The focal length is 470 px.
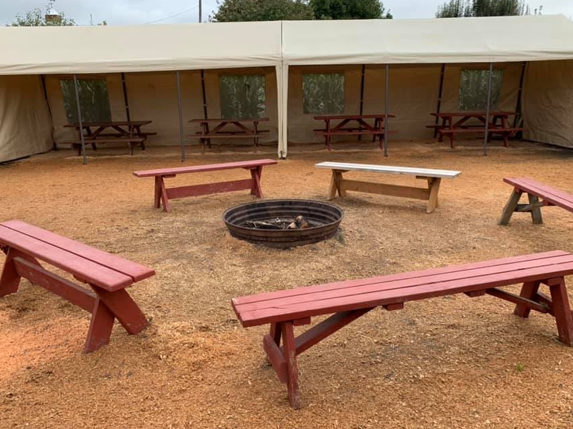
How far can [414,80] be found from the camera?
470 inches

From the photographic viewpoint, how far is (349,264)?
3.95 metres

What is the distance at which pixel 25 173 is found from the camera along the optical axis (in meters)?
8.84

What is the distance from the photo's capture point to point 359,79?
1191 cm

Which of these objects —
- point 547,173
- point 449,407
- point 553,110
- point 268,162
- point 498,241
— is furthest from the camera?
point 553,110

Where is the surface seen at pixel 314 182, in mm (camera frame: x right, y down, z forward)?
(442, -504, 7409)

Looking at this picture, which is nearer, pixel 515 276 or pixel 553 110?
pixel 515 276

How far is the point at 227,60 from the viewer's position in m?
8.89

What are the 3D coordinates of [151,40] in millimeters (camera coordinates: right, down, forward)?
(-2806, -3608, 9903)

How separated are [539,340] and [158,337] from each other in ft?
7.31

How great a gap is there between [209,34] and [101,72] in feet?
8.16

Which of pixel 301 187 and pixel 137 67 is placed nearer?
pixel 301 187

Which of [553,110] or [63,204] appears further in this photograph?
[553,110]

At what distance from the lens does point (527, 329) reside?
2818 millimetres

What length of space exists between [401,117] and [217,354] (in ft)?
35.0

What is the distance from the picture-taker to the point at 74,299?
286cm

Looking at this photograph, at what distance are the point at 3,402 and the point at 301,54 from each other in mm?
7805

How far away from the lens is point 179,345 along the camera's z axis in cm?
273

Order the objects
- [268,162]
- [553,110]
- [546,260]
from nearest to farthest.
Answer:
[546,260] → [268,162] → [553,110]

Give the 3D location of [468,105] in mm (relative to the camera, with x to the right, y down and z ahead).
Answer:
(4705, -2827, 12211)

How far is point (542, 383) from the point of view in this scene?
2308mm

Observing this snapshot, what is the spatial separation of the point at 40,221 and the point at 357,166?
3834 mm

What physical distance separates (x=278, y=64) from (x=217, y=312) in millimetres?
6693
